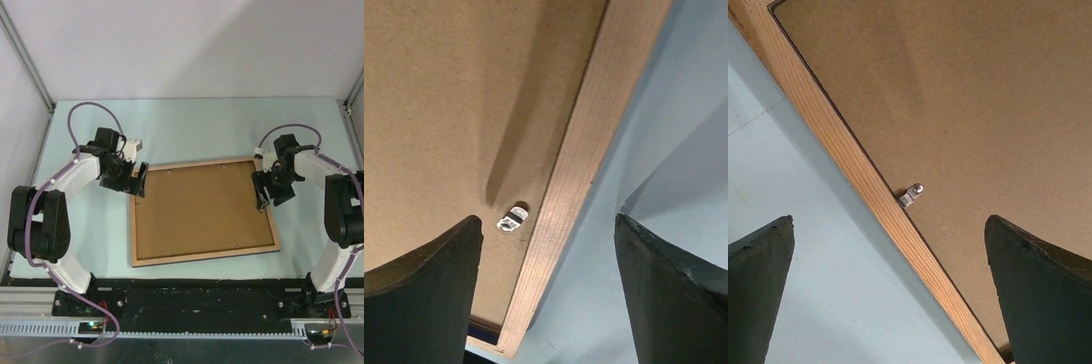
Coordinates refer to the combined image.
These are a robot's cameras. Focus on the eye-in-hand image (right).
Compute the lateral displacement of the wooden rail at (819,114) from the center of the fingertips. I need it in inches.
left 1.4 inches
Give the straight-line distance between the small metal clip at (910,195) and the tool tip. I need it in inches.
about 2.1 inches
If the hand keeps moving straight where it points, how far until the fingertips are level with the wooden rail at (819,114), in inches?
about 2.1 inches
